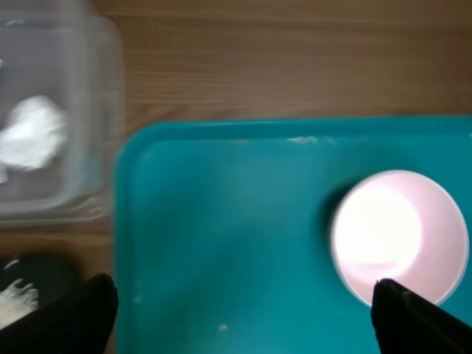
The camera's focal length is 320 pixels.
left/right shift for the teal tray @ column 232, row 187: left: 1.3cm
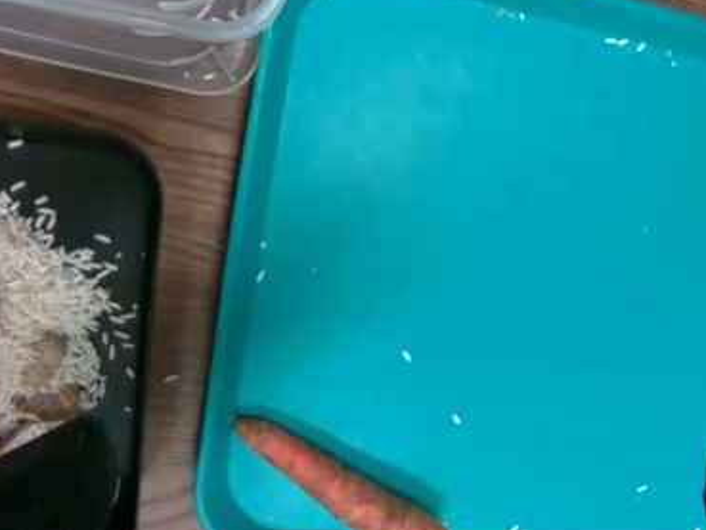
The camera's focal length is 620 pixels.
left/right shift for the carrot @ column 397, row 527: left: 0.8cm
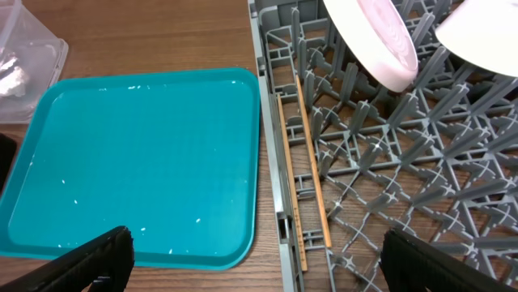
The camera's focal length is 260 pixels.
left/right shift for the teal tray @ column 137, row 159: left: 19.0cm
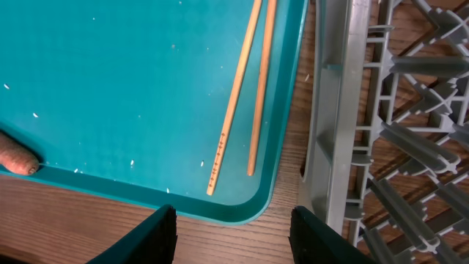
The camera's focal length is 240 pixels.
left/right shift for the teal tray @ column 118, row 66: left: 11.9cm
